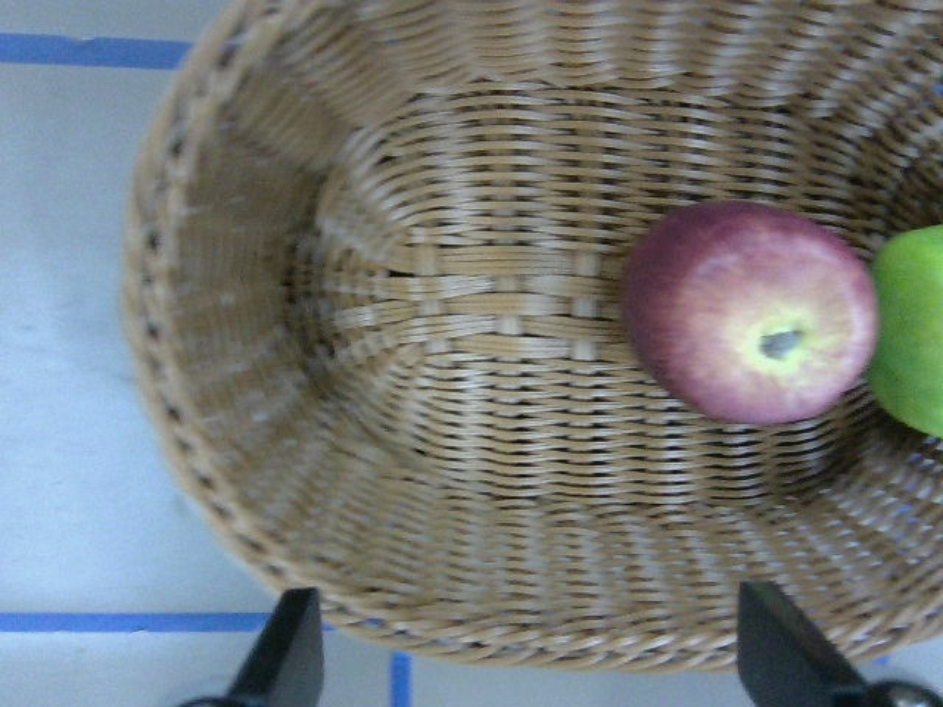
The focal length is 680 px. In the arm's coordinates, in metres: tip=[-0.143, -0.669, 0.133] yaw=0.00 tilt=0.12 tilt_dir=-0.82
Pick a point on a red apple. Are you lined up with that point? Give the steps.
Red apple: pixel (752, 305)
Where the gripper would land: (483, 445)
Gap right in the image ≈ 0.076 m
Gap up in the image ≈ 0.062 m
Image right, in the arm's axes = (cos(yaw), sin(yaw)) = (cos(0.00), sin(0.00)) = (1.000, 0.000)
Image up, in the arm's axes = (-sin(yaw), cos(yaw)) = (0.000, 1.000)
Move = gap right * image right + gap up * image up = 0.076 * (1.000, 0.000) + 0.062 * (0.000, 1.000) = (0.076, 0.062) m
New position = tip + move = (-0.143, -0.669) + (0.076, 0.062) = (-0.067, -0.607) m
Distance to move = sqrt(0.076^2 + 0.062^2) = 0.098 m
Lined up (within 0.02 m)? 0.098 >= 0.02, so no
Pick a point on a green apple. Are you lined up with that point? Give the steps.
Green apple: pixel (905, 374)
Where the gripper would land: (483, 445)
Gap right in the image ≈ 0.141 m
Gap up in the image ≈ 0.034 m
Image right, in the arm's axes = (cos(yaw), sin(yaw)) = (cos(0.00), sin(0.00)) = (1.000, 0.000)
Image up, in the arm's axes = (-sin(yaw), cos(yaw)) = (0.000, 1.000)
Move = gap right * image right + gap up * image up = 0.141 * (1.000, 0.000) + 0.034 * (0.000, 1.000) = (0.141, 0.034) m
New position = tip + move = (-0.143, -0.669) + (0.141, 0.034) = (-0.002, -0.635) m
Distance to move = sqrt(0.141^2 + 0.034^2) = 0.145 m
Lined up (within 0.02 m)? 0.145 >= 0.02, so no
